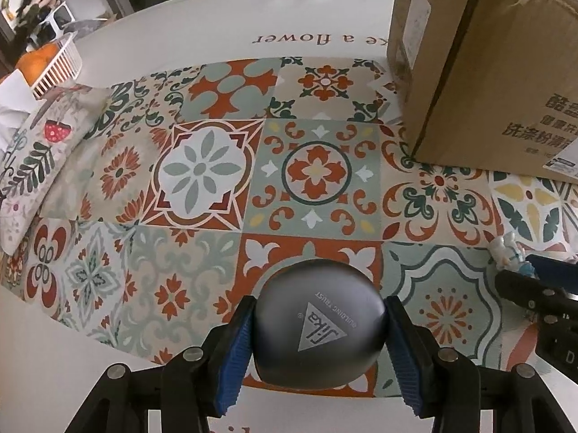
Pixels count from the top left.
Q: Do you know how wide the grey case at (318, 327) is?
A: 0.053 meters
